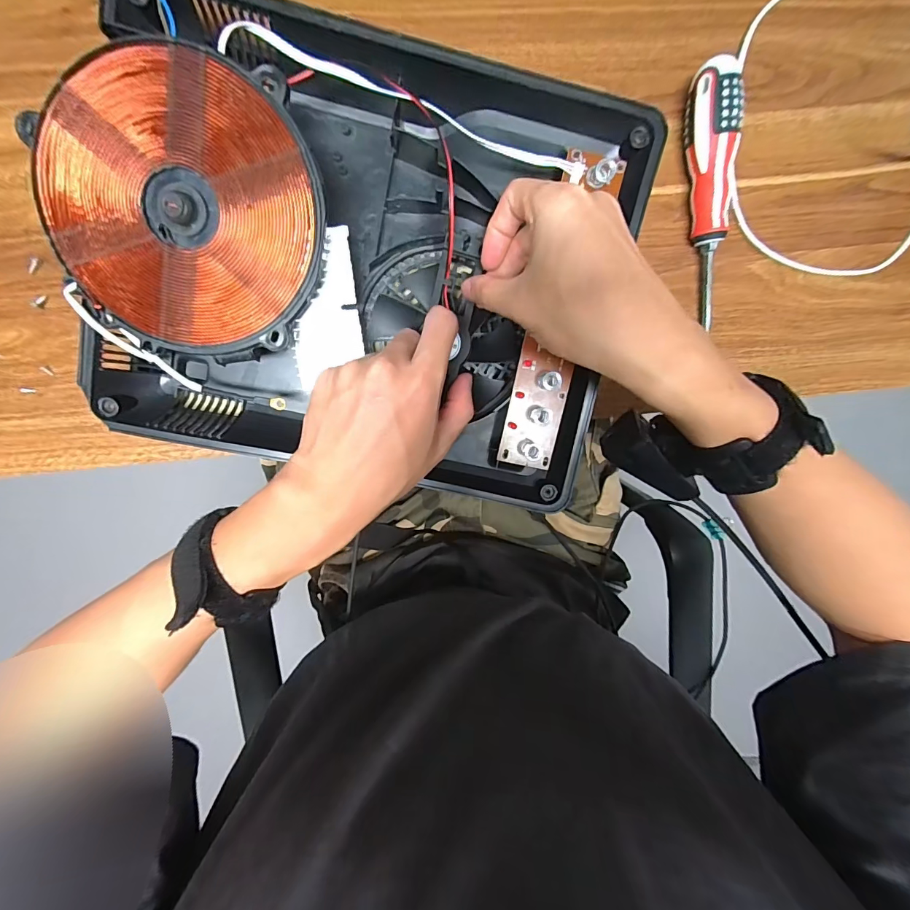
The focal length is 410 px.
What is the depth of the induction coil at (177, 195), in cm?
24.0
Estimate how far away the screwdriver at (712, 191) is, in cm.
30.7
